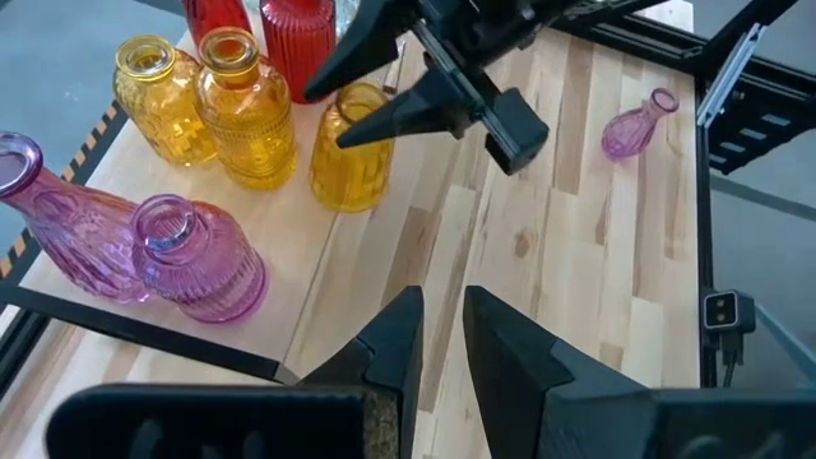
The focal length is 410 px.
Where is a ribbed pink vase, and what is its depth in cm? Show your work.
Pixel: (196, 260)
Edge pixels: (169, 299), (228, 214)
Span in pixels = √((228 - 169)² + (299 - 214)²) = 103 px
Actual span ≈ 5.7 cm
Distance = focal length · actual span / span in pixels = 410 · 5.7 / 103 = 22.7 cm
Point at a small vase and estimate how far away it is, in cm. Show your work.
Pixel: (630, 128)
Edge pixels: (626, 111), (651, 136)
Span in pixels = √((651 - 626)² + (136 - 111)²) = 35 px
Actual span ≈ 4.8 cm
Distance = focal length · actual span / span in pixels = 410 · 4.8 / 35 = 56.2 cm
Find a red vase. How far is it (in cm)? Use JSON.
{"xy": [298, 19], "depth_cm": 31.7}
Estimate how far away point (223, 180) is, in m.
0.35
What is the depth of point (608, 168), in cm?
60.1
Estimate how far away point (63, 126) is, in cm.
133.5
